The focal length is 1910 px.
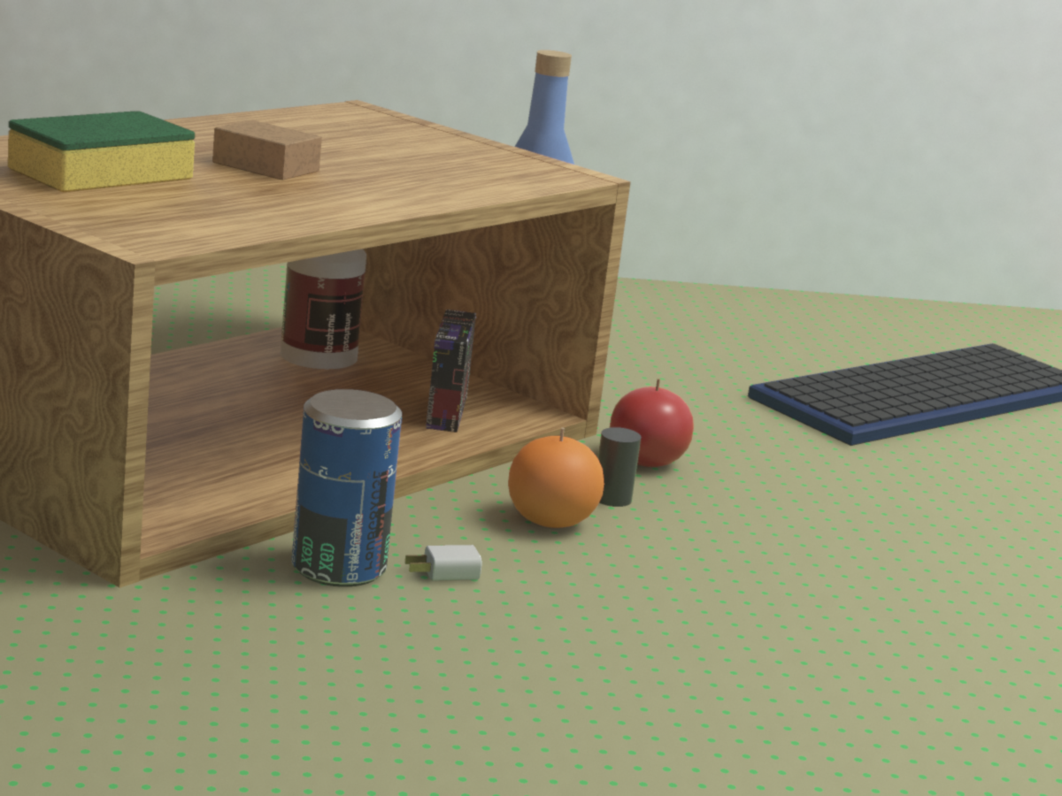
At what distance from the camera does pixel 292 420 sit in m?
1.54

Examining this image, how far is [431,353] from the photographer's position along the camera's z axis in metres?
1.73

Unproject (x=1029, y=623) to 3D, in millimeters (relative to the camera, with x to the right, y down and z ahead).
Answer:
(359, 162, 1376)

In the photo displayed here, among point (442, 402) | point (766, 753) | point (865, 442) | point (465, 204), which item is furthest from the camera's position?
point (865, 442)

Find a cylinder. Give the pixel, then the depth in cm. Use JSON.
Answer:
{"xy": [619, 464], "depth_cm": 147.9}

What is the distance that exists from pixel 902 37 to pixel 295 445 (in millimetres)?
920

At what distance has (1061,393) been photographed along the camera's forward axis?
1865 millimetres

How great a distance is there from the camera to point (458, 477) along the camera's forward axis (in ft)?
4.95

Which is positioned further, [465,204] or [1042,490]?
[1042,490]

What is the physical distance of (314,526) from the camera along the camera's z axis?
4.224 ft

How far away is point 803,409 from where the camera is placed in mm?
1723

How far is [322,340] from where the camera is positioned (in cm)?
165.8

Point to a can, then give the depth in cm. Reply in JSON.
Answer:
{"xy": [345, 487], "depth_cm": 127.3}

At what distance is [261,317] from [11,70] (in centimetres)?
38.9

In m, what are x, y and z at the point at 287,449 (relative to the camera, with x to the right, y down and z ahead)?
(-0.189, 0.040, 1.481)

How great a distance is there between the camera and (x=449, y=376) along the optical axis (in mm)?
1542

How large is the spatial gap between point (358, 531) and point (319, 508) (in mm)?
31

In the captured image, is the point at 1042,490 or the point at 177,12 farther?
the point at 177,12

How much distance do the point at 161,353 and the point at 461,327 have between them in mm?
278
